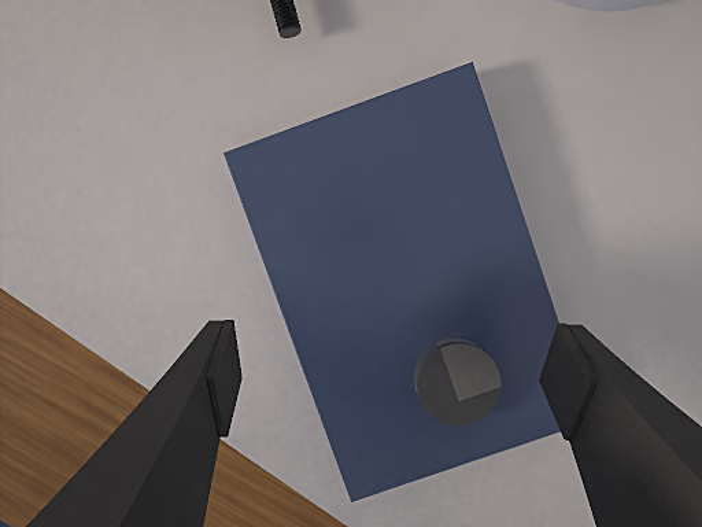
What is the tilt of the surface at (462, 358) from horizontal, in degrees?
0°

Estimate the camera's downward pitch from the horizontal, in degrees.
86°

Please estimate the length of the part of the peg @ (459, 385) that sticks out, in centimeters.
0.6 centimeters

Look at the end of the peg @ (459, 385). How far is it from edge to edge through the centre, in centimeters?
2.1 centimeters

